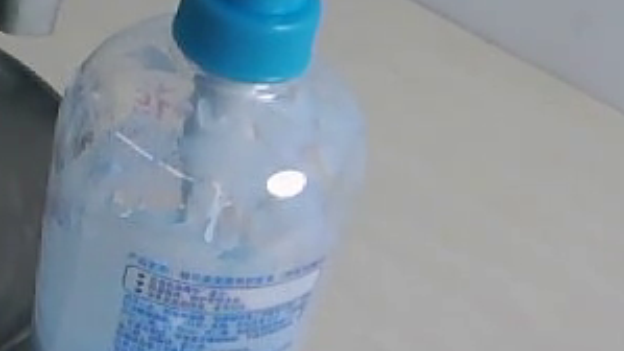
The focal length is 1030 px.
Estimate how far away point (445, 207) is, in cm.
54.5
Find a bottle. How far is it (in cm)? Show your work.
Position in the image: (188, 285)
Endpoints: (60, 108), (348, 209)
Size in the image = √((348 - 60)² + (209 - 108)²) = 305 px
Actual size ≈ 8.1 cm
Distance = focal length · actual size / size in the image = 1030 · 8.1 / 305 = 27.4 cm
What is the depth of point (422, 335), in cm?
47.4
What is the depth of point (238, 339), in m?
0.280
